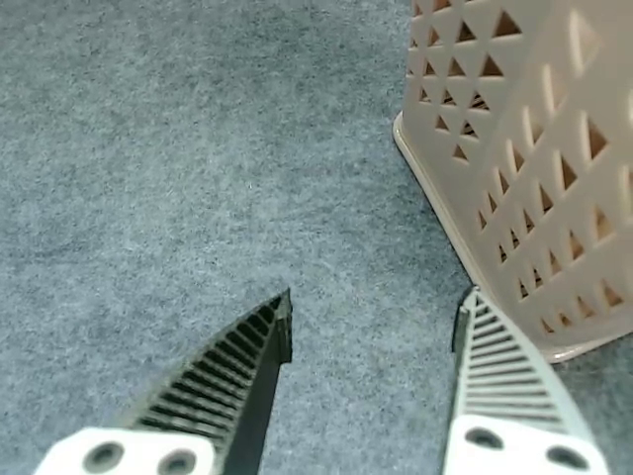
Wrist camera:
> depth check: the point at 290,114 vs the point at 333,273, which is farther
the point at 290,114
> If I'm looking through this camera, how far away is the point at 54,276? [centimeters]
22.7 centimetres
> Estimate the true distance between the point at 96,342 and the point at 454,231. [centimeters]
17.5 centimetres
> Please tell me the depth of the point at 96,342 as seen from the camera. [centimeters]
21.2 centimetres
> Which sits in front relative to the camera, the point at 484,324 or the point at 454,231?
the point at 484,324
> Guess how far the point at 325,146 is from the lens. [centimeters]
24.1 centimetres
